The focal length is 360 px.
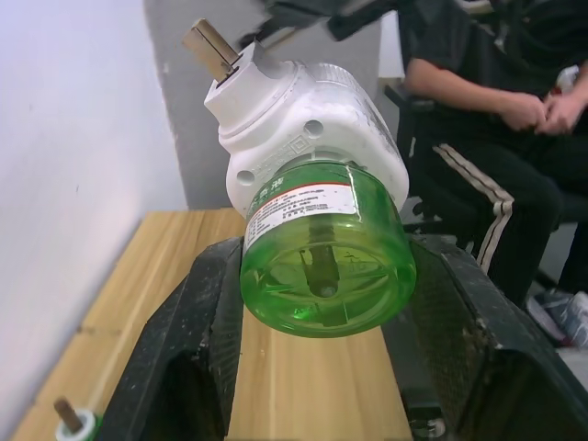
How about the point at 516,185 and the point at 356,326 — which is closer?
the point at 356,326

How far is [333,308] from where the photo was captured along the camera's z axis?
0.291 feet

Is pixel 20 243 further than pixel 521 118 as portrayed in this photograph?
No

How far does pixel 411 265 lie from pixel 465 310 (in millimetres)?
18

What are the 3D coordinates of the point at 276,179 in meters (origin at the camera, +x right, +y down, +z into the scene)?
(-0.004, -0.010, 0.096)

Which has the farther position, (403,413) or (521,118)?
(521,118)

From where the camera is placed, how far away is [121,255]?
0.483 metres

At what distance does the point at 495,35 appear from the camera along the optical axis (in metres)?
0.928

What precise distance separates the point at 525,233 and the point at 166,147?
84.6 centimetres

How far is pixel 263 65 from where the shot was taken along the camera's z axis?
0.104 metres

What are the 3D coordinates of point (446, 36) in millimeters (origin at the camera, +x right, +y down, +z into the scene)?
(378, -440, 876)

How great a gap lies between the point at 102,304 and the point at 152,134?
329 mm

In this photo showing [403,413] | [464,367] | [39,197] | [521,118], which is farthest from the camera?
[521,118]

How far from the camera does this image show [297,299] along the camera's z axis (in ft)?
0.287

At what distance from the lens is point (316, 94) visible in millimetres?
102

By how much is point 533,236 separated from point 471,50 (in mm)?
494

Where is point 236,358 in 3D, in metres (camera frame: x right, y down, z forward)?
(-0.012, 0.031, 0.079)

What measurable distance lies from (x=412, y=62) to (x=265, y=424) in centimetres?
90.0

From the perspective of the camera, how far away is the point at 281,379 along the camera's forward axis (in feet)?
0.955

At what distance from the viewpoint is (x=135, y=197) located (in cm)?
54.5

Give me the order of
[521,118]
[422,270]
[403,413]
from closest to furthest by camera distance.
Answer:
1. [422,270]
2. [403,413]
3. [521,118]

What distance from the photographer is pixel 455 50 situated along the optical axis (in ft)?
2.912

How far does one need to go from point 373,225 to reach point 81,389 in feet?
1.104
